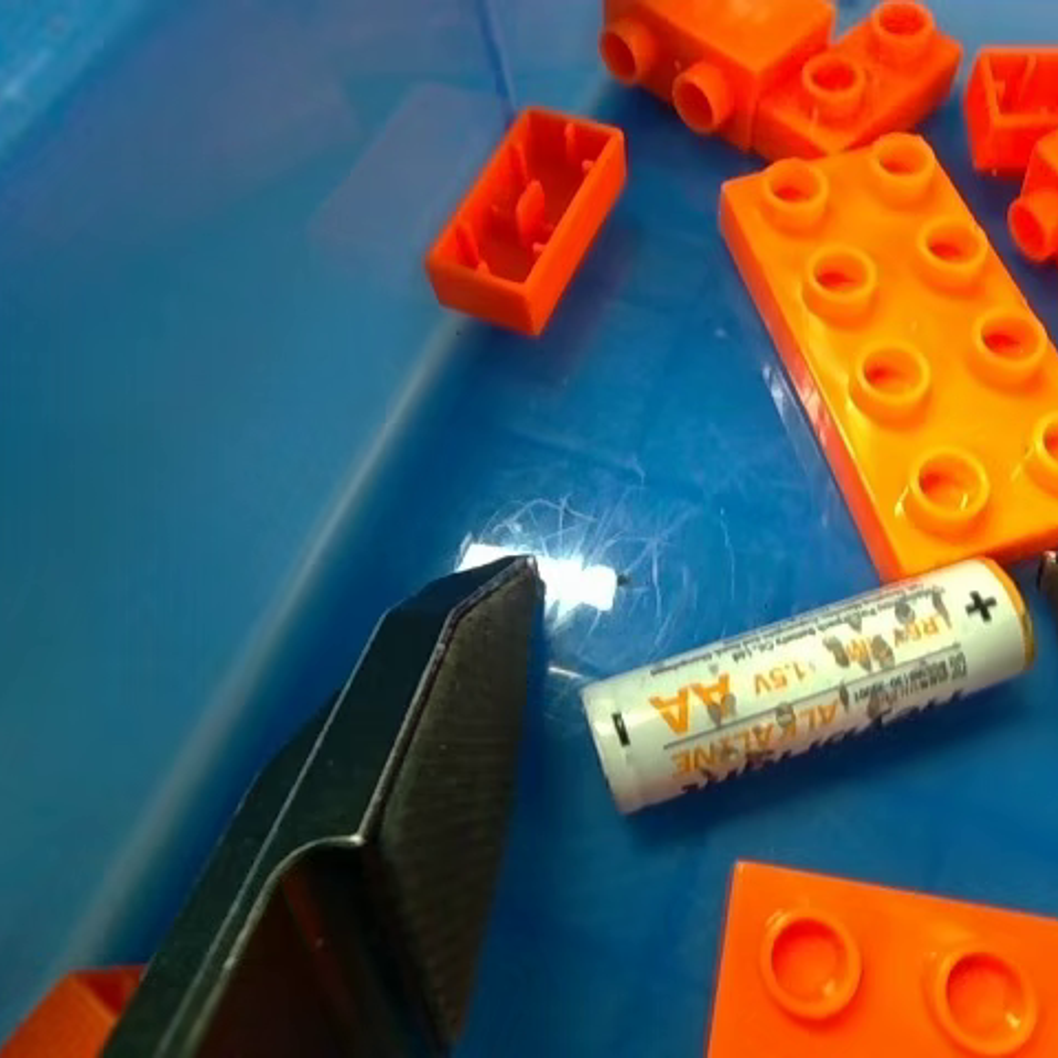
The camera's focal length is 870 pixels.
> Estimate the actual length of the batteries at (810, 679). Measure in centimeters. No need to be exact.
5
> Am I right that the batteries at (810, 679) is wider than 3 centimetres? (Y/N)
N.
